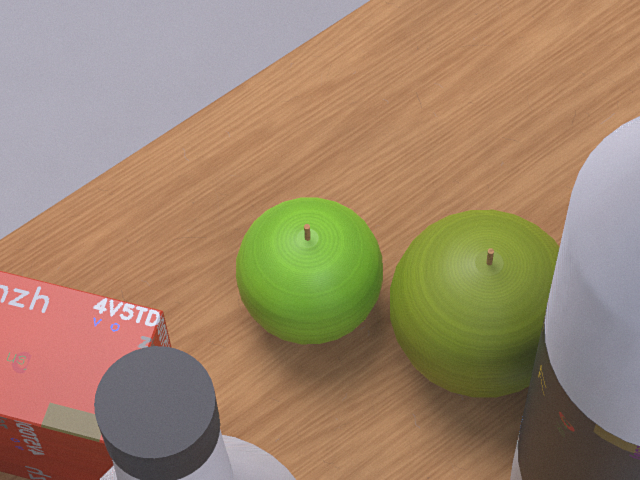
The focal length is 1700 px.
### How far is it from pixel (113, 351) over to pixel (512, 259) (cm)? Roughly is fine. Reply in plain English.
Just about 17 centimetres.

### How far is it from pixel (90, 52) over to pixel (535, 282) (cm)? Roughly is fine. Reply in plain English.
Just about 97 centimetres.

### How far is it from pixel (293, 133) over to pixel (154, 53) (cm)? Roughly is fine. Reply in plain English.
Just about 80 centimetres.

### distance from camera to pixel (90, 52) (cm)? Roughly is fine. Reply in plain English.
I'd estimate 159 centimetres.

